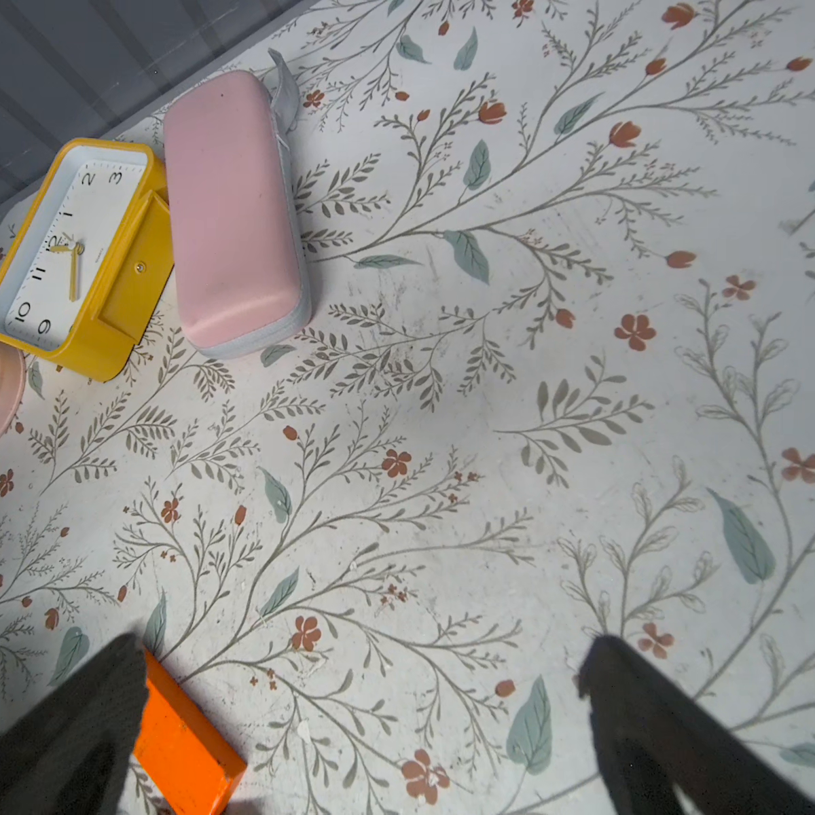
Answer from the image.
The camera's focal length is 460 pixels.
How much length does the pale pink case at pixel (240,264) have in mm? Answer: Around 170 mm, longest side.
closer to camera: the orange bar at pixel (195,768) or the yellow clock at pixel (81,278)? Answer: The orange bar, it seems.
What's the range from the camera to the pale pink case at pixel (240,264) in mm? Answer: Roughly 247 mm.
